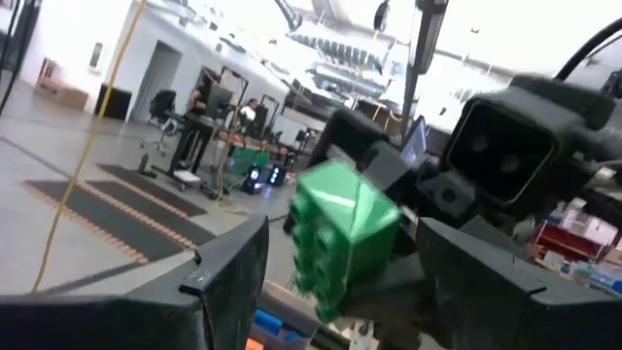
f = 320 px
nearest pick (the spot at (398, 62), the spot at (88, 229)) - The spot at (88, 229).
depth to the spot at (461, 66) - 15 feet.
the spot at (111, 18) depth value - 15 feet.
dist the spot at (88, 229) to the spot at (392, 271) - 9 feet.
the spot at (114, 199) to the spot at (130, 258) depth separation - 3 feet.
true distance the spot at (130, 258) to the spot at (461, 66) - 16 feet.
